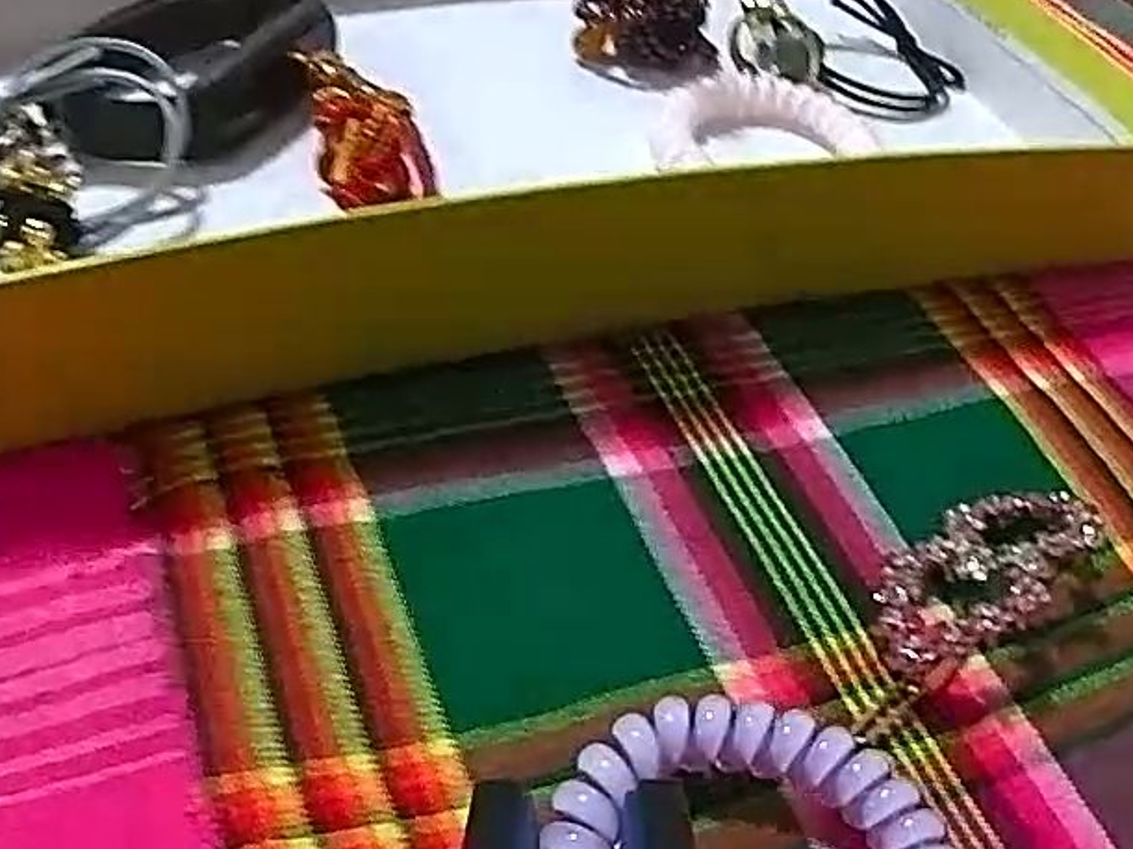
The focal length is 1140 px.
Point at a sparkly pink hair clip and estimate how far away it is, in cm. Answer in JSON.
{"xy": [980, 575], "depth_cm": 16.2}
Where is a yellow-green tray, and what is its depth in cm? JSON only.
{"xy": [414, 297], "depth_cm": 17.1}
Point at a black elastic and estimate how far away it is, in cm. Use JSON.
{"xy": [859, 56], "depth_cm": 28.3}
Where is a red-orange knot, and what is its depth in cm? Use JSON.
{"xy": [368, 139], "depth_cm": 20.4}
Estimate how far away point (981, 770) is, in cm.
14.7
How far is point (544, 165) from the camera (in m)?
0.226
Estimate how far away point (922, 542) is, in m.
0.168
